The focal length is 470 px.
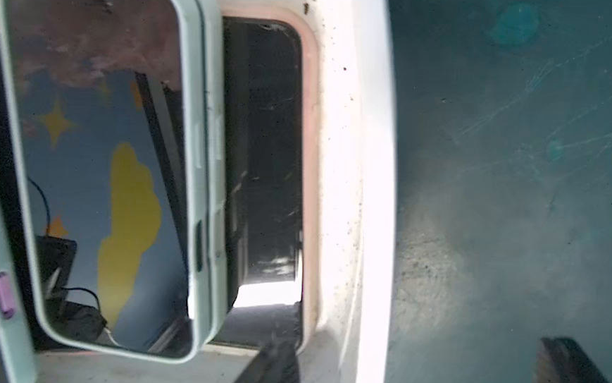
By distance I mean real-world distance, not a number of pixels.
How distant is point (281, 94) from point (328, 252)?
7.3 centimetres

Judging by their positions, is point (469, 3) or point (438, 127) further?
point (438, 127)

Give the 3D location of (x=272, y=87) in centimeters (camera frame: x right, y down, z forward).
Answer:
(-1.2, -4.0, 19.5)

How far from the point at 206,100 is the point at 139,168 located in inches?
1.43

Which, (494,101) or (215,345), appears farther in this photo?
(215,345)

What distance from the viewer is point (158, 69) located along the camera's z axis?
7.14 inches

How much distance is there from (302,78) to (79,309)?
0.13 metres

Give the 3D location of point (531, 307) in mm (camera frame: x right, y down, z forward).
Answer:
(105, 50, 214)

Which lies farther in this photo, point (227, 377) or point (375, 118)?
point (227, 377)

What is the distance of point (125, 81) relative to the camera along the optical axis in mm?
188

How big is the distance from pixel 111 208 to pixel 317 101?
0.293ft

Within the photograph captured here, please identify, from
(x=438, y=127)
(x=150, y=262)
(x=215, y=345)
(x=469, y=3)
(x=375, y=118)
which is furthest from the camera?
(x=215, y=345)

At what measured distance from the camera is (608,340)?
0.691ft

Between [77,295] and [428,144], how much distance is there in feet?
0.52

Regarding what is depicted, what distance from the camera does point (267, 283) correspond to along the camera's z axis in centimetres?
23.1

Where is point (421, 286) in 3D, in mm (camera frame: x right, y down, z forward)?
(56, 40, 224)

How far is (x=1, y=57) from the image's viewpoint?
0.21 m

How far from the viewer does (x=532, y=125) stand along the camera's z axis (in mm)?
182

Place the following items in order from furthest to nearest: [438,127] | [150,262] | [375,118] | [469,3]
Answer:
[150,262], [438,127], [469,3], [375,118]

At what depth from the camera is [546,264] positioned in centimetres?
20.4

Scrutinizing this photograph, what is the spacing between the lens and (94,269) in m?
0.22

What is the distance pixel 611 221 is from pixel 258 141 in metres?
0.15

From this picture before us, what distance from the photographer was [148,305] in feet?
0.74
